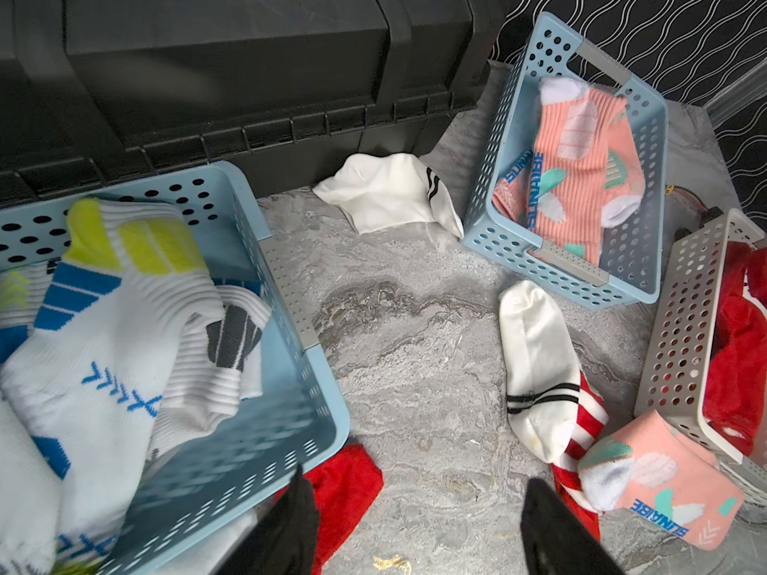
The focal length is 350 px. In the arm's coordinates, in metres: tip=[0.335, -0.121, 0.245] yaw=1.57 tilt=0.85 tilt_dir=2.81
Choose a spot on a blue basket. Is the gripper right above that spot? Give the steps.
Blue basket: at (226, 469)
Where the gripper would land: (330, 453)
Offset right in the image: about -0.075 m
Offset up in the image: about -0.010 m
Image right, in the arm's axes = (cos(yaw), sin(yaw)) = (cos(1.57), sin(1.57)) = (0.001, 1.000)
Image up, in the arm's axes = (-sin(yaw), cos(yaw)) = (-1.000, 0.001)
Move = offset right * image right + offset up * image up = -0.075 * (0.001, 1.000) + (-0.010) * (-1.000, 0.001) = (0.010, -0.075) m
New position = tip + move = (0.335, -0.121) + (0.010, -0.075) = (0.345, -0.196) m
Length of the move = sqrt(0.010^2 + (-0.075)^2) = 0.076 m
Lined up (within 0.02 m)? 0.076 >= 0.02, so no
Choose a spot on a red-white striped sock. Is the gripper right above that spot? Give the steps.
Red-white striped sock: at (592, 416)
Where the gripper would land: (330, 453)
Offset right in the image: about 0.252 m
Offset up in the image: about 0.027 m
Image right, in the arm's axes = (cos(yaw), sin(yaw)) = (cos(1.57), sin(1.57)) = (0.001, 1.000)
Image up, in the arm's axes = (-sin(yaw), cos(yaw)) = (-1.000, 0.001)
Move = offset right * image right + offset up * image up = 0.252 * (0.001, 1.000) + 0.027 * (-1.000, 0.001) = (-0.027, 0.252) m
New position = tip + move = (0.335, -0.121) + (-0.027, 0.252) = (0.308, 0.131) m
Length of the move = sqrt((-0.027)^2 + 0.252^2) = 0.253 m
Lined up (within 0.02 m)? 0.253 >= 0.02, so no
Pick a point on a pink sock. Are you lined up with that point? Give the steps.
Pink sock: at (582, 111)
Where the gripper would land: (330, 453)
Offset right in the image: about 0.239 m
Offset up in the image: about 0.329 m
Image right, in the arm's axes = (cos(yaw), sin(yaw)) = (cos(1.57), sin(1.57)) = (0.001, 1.000)
Image up, in the arm's axes = (-sin(yaw), cos(yaw)) = (-1.000, 0.001)
Move = offset right * image right + offset up * image up = 0.239 * (0.001, 1.000) + 0.329 * (-1.000, 0.001) = (-0.329, 0.239) m
New position = tip + move = (0.335, -0.121) + (-0.329, 0.239) = (0.006, 0.118) m
Length of the move = sqrt((-0.329)^2 + 0.239^2) = 0.407 m
Lined up (within 0.02 m)? 0.407 >= 0.02, so no
